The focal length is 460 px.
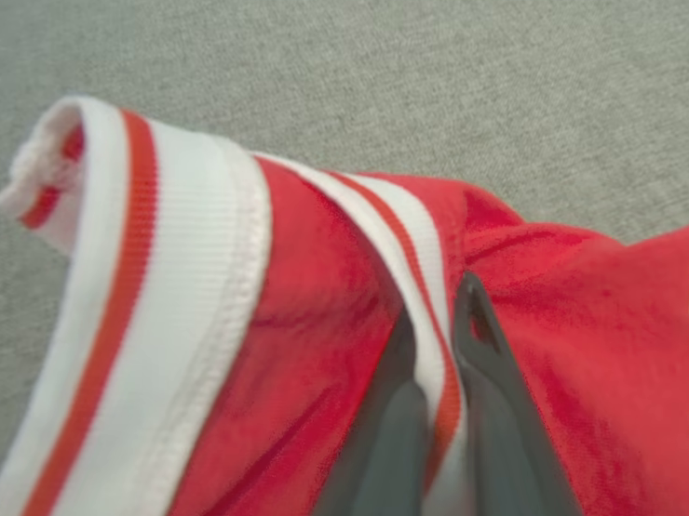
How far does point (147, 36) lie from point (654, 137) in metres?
0.157

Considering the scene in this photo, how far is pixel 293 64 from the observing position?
0.454 ft

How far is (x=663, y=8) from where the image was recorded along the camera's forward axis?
13.4 cm

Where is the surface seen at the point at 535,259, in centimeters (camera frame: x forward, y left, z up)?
(9.8, -4.4, 0.0)

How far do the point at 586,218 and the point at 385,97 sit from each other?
0.064 m

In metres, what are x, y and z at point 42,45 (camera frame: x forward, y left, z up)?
(0.162, 0.096, 0.068)

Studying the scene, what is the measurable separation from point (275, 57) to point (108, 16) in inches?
2.59

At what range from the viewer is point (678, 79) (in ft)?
0.390

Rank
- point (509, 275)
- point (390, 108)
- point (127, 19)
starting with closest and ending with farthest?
point (509, 275) → point (390, 108) → point (127, 19)

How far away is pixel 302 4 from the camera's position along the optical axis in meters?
0.150

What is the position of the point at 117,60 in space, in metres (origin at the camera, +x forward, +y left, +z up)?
(0.152, 0.068, 0.060)

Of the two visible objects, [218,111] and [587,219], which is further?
[218,111]

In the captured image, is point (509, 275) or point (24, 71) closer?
point (509, 275)

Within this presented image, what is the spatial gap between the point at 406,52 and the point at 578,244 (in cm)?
7.7

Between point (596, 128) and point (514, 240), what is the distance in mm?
45

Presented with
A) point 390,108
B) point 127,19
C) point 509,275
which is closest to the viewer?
point 509,275

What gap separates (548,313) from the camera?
0.316 ft

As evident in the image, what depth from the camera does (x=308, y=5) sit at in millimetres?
150

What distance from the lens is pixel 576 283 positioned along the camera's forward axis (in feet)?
0.313

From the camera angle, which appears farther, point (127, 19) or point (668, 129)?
point (127, 19)

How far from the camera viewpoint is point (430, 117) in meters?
0.123

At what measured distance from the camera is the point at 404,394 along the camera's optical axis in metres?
0.074

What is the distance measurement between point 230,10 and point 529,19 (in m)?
0.096
